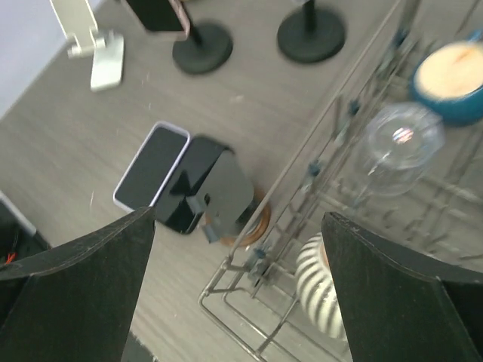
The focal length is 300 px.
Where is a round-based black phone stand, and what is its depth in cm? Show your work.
Pixel: (311, 34)
Edge pixels: (285, 56), (337, 15)
Size in the image = sqrt((337 - 285)^2 + (56 - 15)^2) = 66 px
Actual size ≈ 10.5 cm
Depth = focal length * actual size / size in the image = 300 * 10.5 / 66 = 47.7 cm
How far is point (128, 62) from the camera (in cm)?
56.7
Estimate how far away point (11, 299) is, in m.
0.058
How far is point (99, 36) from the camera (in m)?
0.516
